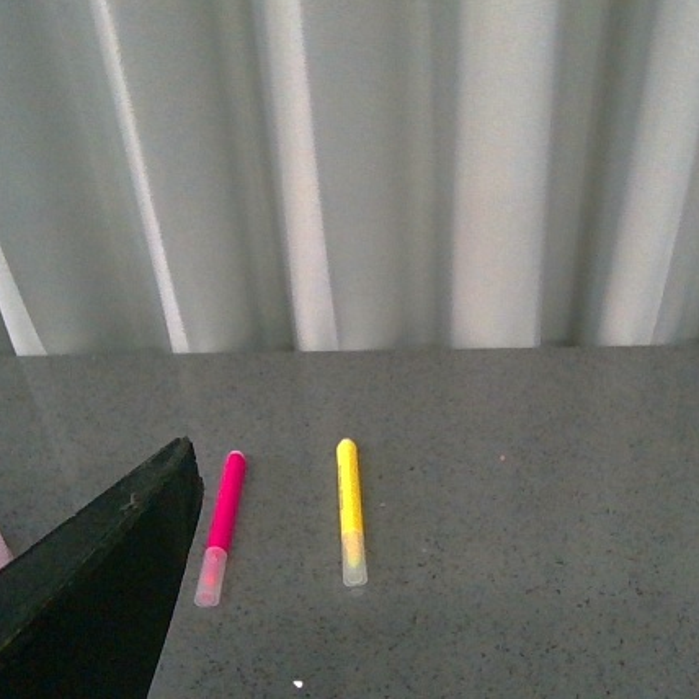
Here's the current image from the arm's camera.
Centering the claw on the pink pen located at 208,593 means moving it 13.0cm to the left and 28.5cm down.
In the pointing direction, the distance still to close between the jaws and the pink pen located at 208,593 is 18.7cm.
